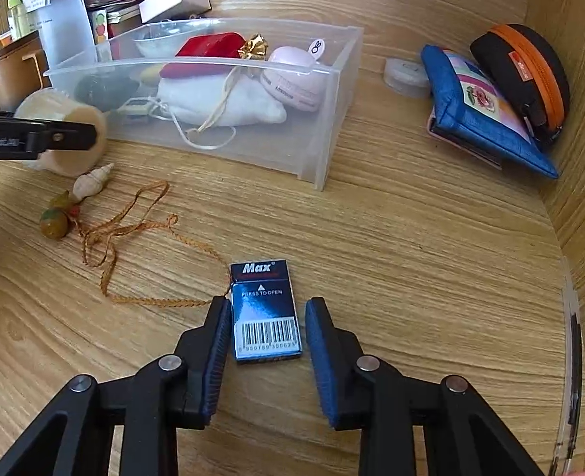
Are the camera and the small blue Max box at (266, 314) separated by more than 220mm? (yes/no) No.
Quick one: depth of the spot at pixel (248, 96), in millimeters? 151mm.
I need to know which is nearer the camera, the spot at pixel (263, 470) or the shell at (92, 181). The spot at pixel (263, 470).
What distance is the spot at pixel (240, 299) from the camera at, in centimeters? 12.3cm.
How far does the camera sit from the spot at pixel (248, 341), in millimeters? 113mm.
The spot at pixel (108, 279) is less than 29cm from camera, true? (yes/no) Yes.
